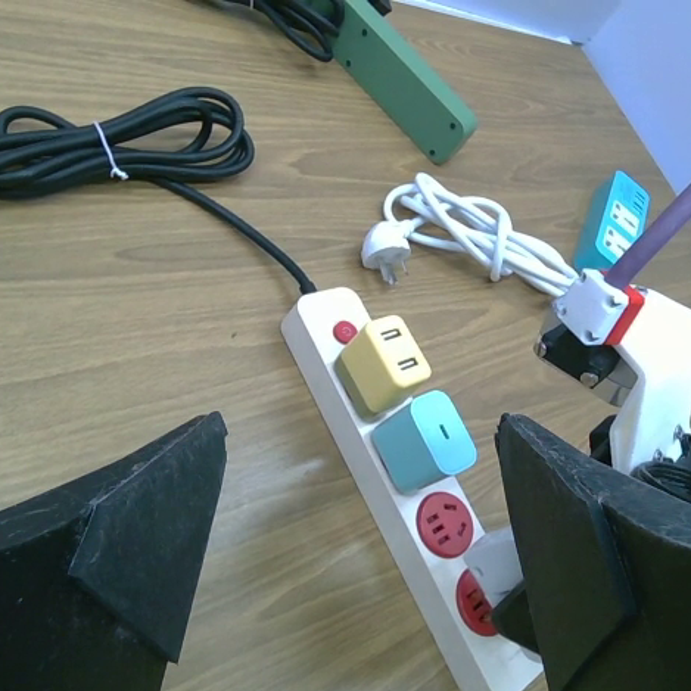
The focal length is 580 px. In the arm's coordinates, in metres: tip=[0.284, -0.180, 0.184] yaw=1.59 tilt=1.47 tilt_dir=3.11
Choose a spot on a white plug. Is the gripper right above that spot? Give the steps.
White plug: pixel (385, 251)
Where the gripper would land: (210, 568)
Error right in the image ≈ 0.079 m
Error up in the image ≈ 0.213 m
Image right, in the arm's axes = (cos(yaw), sin(yaw)) = (cos(1.59), sin(1.59)) = (-0.019, 1.000)
Image up, in the arm's axes = (-sin(yaw), cos(yaw)) = (-1.000, -0.019)
Move = error right × image right + error up × image up = 0.079 × (-0.019, 1.000) + 0.213 × (-1.000, -0.019) = (-0.215, 0.075) m
Goal = tip + move = (0.284, -0.180) + (-0.215, 0.075) = (0.069, -0.105) m
Distance to move = √((-0.215)² + 0.075²) = 0.228 m
Lined up (within 0.02 m)? 0.228 ≥ 0.02, so no
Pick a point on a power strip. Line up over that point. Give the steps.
Power strip: pixel (489, 666)
Where the gripper would land: (210, 568)
Error right in the image ≈ 0.144 m
Error up in the image ≈ -0.041 m
Image right, in the arm's axes = (cos(yaw), sin(yaw)) = (cos(1.59), sin(1.59)) = (-0.019, 1.000)
Image up, in the arm's axes = (-sin(yaw), cos(yaw)) = (-1.000, -0.019)
Move = error right × image right + error up × image up = 0.144 × (-0.019, 1.000) + (-0.041) × (-1.000, -0.019) = (0.038, 0.145) m
Goal = tip + move = (0.284, -0.180) + (0.038, 0.145) = (0.322, -0.035) m
Distance to move = √(0.038² + 0.145²) = 0.150 m
Lined up already (within 0.02 m)? 0.150 ≥ 0.02, so no
